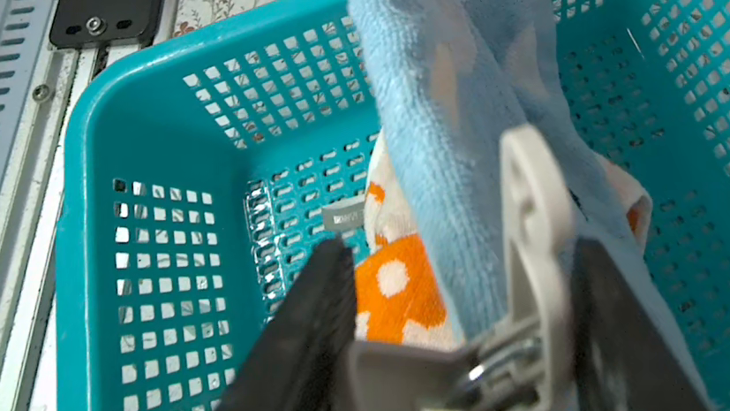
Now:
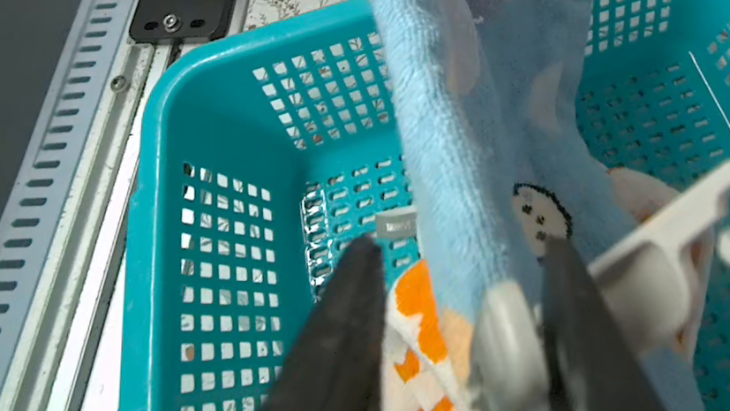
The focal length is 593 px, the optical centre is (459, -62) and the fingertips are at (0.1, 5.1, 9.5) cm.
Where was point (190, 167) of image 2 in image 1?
[122, 183]
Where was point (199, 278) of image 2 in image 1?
[139, 296]
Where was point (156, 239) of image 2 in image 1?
[89, 265]
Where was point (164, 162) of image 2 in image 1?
[92, 183]
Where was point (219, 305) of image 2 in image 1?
[162, 319]
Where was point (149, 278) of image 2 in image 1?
[83, 307]
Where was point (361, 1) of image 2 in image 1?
out of view
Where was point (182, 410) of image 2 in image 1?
out of view
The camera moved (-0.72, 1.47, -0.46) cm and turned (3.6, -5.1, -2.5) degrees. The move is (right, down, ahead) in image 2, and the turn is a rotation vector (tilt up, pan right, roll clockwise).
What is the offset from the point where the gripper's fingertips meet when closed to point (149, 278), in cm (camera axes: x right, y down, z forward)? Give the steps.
Match in image 1: (83, 307)
Lens distortion: small, but non-square pixels can throw off triangulation
Depth ≈ 25.4 cm
Right of the camera ≈ -13.3 cm
Down from the camera ≈ 13.6 cm
From the fingertips = (right, down, depth) − fingertips = (-13.3, 13.6, 25.4) − (0.1, 5.1, 9.5) = (-13.4, 8.5, 15.9) cm
Would the fingertips close on that exact spot? no
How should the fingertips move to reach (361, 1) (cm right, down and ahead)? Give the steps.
Match in image 1: out of view, so can't triangulate
Depth ≈ 32.0 cm
Right of the camera ≈ -5.3 cm
Down from the camera ≈ 3.2 cm
From the fingertips = (right, down, depth) − fingertips = (-5.3, 3.2, 32.0) − (0.1, 5.1, 9.5) = (-5.4, -1.9, 22.5) cm
Would the fingertips close on that exact spot? no
